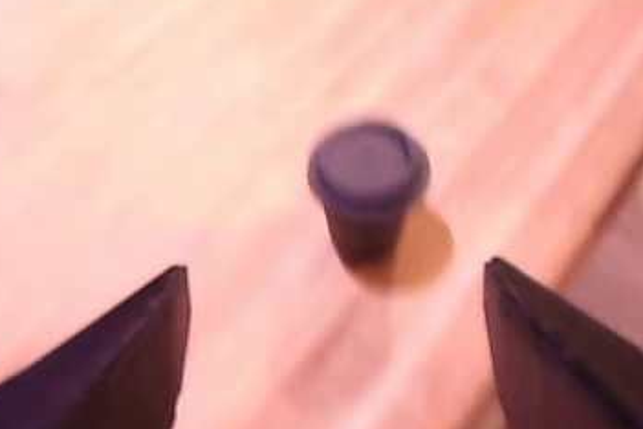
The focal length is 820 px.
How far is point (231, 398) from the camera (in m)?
0.23
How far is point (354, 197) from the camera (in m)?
0.23
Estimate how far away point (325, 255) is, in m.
0.26
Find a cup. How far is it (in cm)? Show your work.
Position in the image: (370, 169)
Endpoints: (350, 124), (395, 241)
Apparent size = sqrt((395 - 350)^2 + (241 - 124)^2) = 125 px
Actual size: about 3.7 cm
Depth = focal length * actual size / apparent size = 820 * 3.7 / 125 = 24.3 cm
